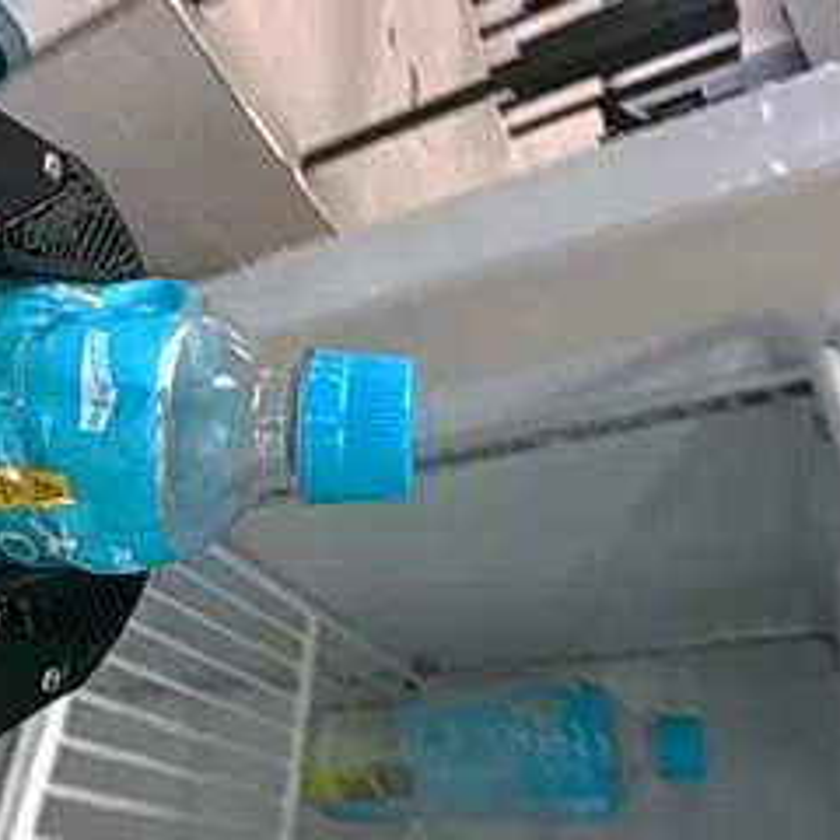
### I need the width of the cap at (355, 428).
Best guess: 0.022 meters.

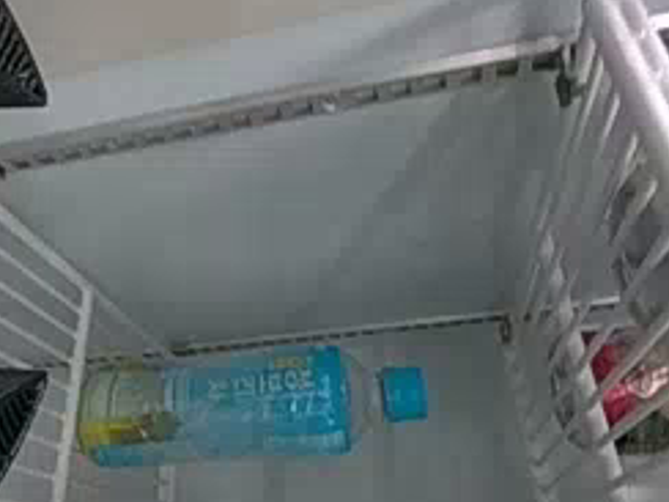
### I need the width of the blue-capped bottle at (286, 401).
Best guess: 0.056 meters.

